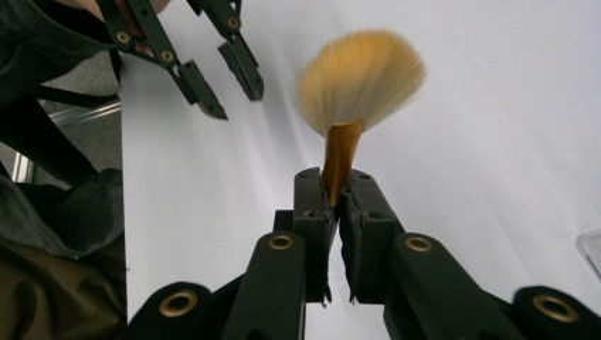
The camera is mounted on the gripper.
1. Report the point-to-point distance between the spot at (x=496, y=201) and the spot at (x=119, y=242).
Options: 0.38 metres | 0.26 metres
0.38 metres
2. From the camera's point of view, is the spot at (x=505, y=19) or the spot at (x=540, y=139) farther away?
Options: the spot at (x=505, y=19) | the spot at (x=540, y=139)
the spot at (x=505, y=19)
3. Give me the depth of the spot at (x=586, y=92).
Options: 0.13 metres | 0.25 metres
0.25 metres
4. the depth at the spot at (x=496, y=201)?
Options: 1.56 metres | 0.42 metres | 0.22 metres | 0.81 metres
0.22 metres
